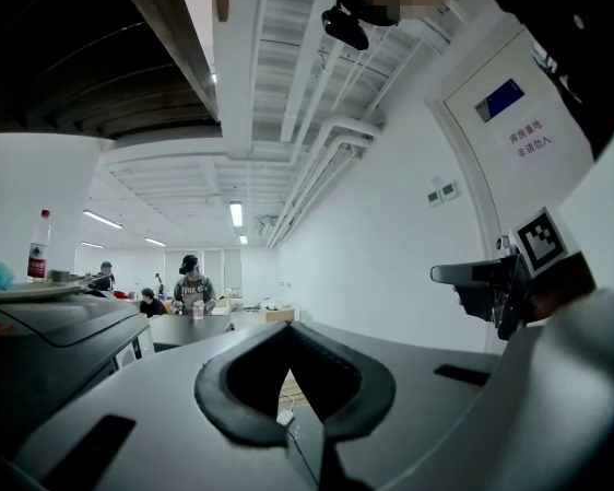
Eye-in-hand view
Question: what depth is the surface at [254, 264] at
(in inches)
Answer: 196.5 in

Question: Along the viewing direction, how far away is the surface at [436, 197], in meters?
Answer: 0.875 m

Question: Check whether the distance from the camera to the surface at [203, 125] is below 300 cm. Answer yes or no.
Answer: Yes

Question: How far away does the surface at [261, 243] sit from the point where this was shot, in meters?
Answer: 5.062 m

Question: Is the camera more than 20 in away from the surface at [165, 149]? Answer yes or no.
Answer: Yes

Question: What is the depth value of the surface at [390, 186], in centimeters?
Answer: 123.2 cm

